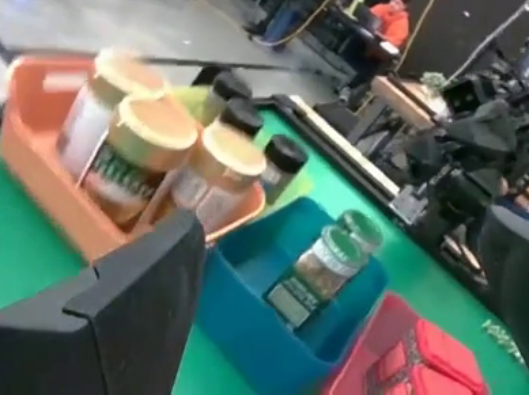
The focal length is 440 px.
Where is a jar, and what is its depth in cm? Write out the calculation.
Pixel: (123, 76)
Edges: (57, 145), (142, 63)
Apparent size = √((142 − 57)² + (145 − 63)²) = 118 px
Actual size ≈ 9.7 cm
Distance from the camera = focal length × actual size / apparent size = 440 × 9.7 / 118 = 36.2 cm
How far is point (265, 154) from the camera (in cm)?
45.2
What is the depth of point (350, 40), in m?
4.283
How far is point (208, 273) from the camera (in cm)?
33.1
